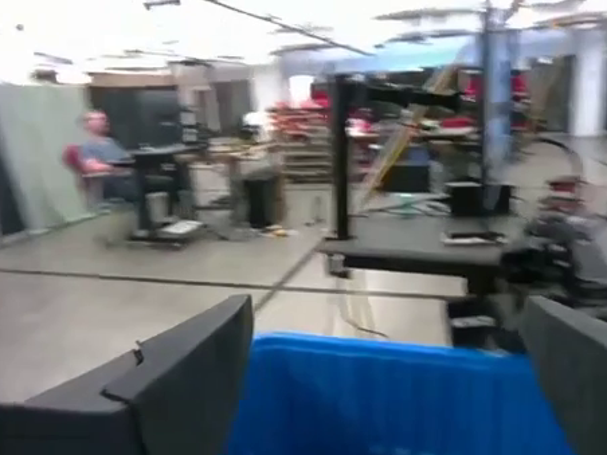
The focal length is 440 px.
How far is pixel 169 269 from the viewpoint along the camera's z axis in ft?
13.111

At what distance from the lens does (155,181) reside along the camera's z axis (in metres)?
4.794

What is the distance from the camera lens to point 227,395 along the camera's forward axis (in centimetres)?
9.1

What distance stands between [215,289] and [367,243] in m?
2.594

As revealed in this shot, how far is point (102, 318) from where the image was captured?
3.171 metres

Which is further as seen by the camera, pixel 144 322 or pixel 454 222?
pixel 144 322

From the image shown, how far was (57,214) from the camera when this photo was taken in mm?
5378

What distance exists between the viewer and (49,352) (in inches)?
109.95

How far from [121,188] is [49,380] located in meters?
2.657

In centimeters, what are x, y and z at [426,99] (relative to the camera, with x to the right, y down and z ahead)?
(32.8, -34.0, 113.7)

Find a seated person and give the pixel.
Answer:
(93, 140)

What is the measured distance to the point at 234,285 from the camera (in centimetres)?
352.4

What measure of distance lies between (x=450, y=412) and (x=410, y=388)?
53 millimetres

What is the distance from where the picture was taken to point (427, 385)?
485mm

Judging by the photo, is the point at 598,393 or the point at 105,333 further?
the point at 105,333

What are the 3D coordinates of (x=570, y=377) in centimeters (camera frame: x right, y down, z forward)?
(5.3, 3.0, 8.1)

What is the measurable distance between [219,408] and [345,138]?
37.73 inches

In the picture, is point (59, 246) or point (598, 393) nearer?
point (598, 393)
